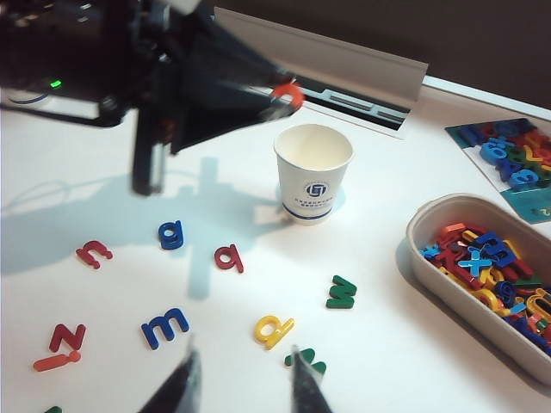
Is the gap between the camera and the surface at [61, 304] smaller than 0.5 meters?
Yep.
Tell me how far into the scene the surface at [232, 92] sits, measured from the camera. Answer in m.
Close to 0.232 meters.
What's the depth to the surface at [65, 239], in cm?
38.6 centimeters from the camera.
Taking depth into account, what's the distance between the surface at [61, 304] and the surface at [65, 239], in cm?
Roughly 7.3 centimeters in a straight line.
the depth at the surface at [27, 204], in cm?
It's about 41.6 centimeters away.
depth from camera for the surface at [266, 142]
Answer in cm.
Depth: 50.4 centimeters.
